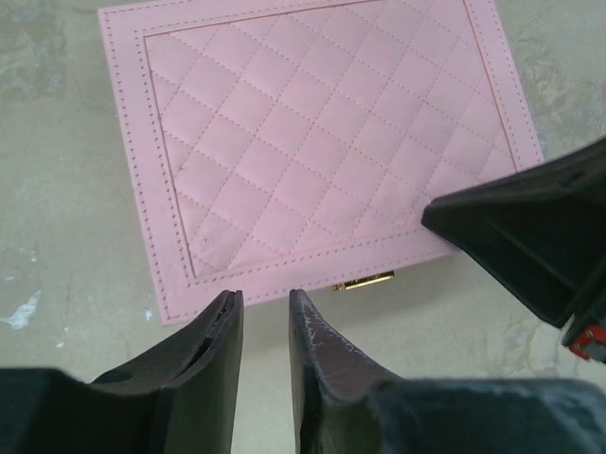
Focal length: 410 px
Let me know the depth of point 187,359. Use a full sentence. The distance from the camera to point 187,359 is 8.0 centimeters.
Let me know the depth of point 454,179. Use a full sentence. The distance from the camera to point 454,179 is 22.8 centimeters.
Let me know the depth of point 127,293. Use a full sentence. The distance from the camera to point 127,293 is 29.0 centimeters.
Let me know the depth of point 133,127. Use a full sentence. The distance from the camera to point 133,127 is 20.2 centimeters.
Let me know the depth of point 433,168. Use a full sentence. The distance from the camera to point 433,168 is 22.7 centimeters.
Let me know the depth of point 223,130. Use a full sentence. The distance from the camera to point 223,130 is 21.1 centimeters.
